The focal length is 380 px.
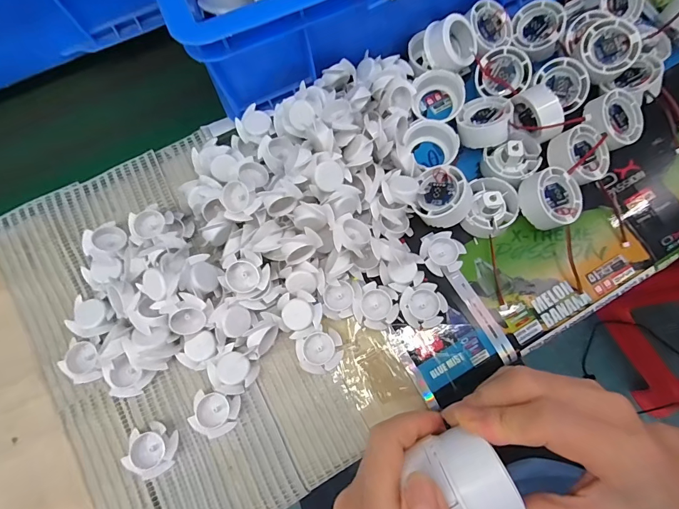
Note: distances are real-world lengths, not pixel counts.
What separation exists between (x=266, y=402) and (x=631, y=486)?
26.3cm

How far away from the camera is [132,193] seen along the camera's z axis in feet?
1.32

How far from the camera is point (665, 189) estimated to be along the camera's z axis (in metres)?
0.35

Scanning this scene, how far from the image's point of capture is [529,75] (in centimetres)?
36.6

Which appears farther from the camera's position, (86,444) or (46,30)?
(46,30)

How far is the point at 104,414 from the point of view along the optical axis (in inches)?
13.71

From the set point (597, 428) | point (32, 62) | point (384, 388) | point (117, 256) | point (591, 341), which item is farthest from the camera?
point (591, 341)

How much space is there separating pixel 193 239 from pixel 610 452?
35.9cm

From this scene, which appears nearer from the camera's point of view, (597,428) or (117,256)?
(597,428)

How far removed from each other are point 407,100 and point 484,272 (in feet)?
0.61

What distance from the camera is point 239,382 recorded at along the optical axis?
1.077 feet

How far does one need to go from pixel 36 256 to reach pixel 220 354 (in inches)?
8.31

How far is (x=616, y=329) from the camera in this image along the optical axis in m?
0.88

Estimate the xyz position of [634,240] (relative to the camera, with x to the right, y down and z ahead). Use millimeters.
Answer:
(279, -13, 337)

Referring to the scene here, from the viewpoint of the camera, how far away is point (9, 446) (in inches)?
13.72

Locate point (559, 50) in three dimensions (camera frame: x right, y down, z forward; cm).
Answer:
(23.7, -21.8, 39.2)

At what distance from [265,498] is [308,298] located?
163 mm

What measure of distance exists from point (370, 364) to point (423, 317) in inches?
2.48

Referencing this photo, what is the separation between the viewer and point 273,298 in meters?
0.34

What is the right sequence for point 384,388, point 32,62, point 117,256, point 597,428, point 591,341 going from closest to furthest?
1. point 597,428
2. point 384,388
3. point 117,256
4. point 32,62
5. point 591,341

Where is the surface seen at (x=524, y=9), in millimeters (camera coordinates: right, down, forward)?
(199, -261, 392)

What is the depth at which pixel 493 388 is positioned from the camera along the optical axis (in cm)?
19.1

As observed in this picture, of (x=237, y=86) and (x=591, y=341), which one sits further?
(x=591, y=341)
